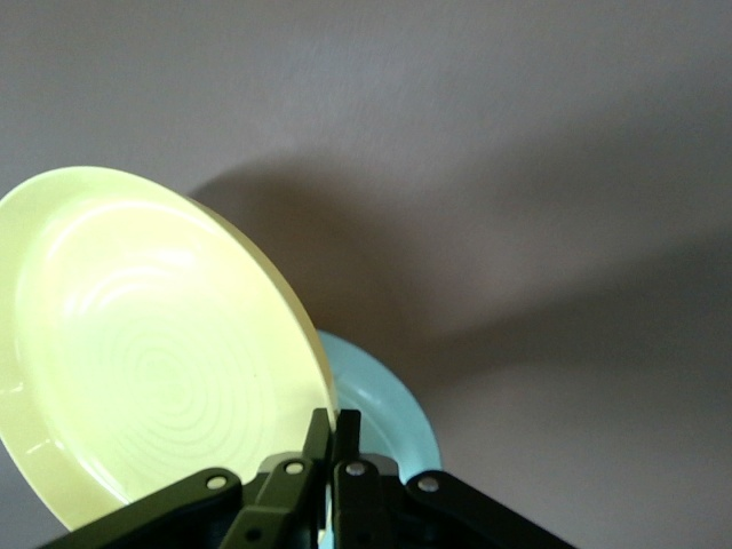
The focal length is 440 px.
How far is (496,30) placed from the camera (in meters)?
0.187

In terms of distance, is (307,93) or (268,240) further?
(268,240)

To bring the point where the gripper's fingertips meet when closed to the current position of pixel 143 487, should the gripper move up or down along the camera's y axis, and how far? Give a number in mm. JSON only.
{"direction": "down", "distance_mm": 46}

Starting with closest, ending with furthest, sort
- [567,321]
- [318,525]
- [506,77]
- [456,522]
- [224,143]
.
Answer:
[456,522]
[318,525]
[506,77]
[567,321]
[224,143]

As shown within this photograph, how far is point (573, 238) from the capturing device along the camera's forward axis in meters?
0.201

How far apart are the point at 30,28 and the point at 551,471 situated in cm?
37.5

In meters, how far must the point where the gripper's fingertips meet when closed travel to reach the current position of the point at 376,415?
0.083

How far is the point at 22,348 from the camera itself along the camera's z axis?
8.35 inches

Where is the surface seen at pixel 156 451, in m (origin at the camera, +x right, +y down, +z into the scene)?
(-0.103, 0.085, 0.213)

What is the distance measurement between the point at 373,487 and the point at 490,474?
0.160 m

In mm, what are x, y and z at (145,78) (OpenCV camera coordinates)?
(-119, -106, 235)

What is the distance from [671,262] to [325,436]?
16.7 centimetres

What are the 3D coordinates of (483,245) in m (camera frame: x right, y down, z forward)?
(0.055, -0.015, 0.212)

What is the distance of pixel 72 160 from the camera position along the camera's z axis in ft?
0.858

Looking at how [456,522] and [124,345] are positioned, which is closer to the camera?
[456,522]

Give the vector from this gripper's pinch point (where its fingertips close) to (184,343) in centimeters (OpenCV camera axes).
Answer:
(-6.9, -3.0, 2.8)

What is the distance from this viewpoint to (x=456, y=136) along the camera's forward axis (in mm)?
202

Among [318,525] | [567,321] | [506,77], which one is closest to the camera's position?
[318,525]

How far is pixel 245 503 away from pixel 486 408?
6.13 inches

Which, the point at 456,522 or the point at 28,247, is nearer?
the point at 456,522

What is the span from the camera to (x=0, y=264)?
7.58 inches

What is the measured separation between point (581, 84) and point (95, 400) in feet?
0.876

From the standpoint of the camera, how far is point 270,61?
0.215 m

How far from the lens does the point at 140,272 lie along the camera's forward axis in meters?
0.188

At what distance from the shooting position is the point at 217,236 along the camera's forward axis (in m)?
0.170

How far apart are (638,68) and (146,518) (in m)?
0.225

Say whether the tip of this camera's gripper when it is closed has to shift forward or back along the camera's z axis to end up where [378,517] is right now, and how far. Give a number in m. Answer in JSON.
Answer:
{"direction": "back", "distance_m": 0.071}
